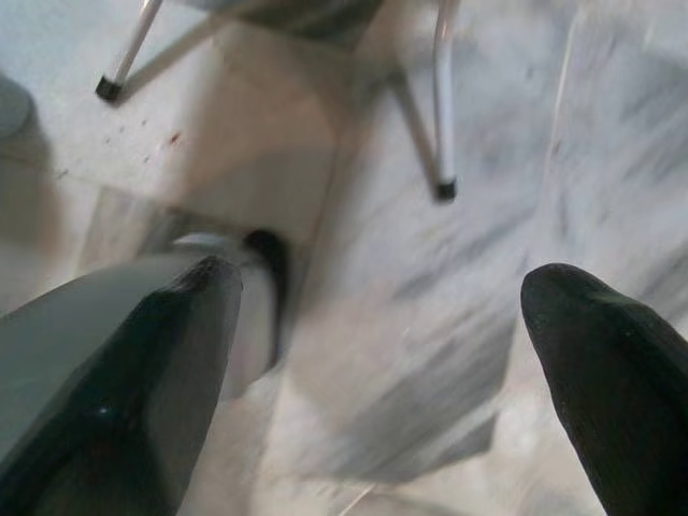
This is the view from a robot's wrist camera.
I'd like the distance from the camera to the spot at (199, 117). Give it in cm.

63.8cm.

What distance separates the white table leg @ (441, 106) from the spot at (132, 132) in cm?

43.9cm.

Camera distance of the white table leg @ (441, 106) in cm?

57.6cm.

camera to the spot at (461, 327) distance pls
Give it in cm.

65.2cm.

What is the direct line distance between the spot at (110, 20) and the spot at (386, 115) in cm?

42.5cm.

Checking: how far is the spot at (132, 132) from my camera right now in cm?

63.3cm.

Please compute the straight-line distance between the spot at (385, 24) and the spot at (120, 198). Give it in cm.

46.7cm.

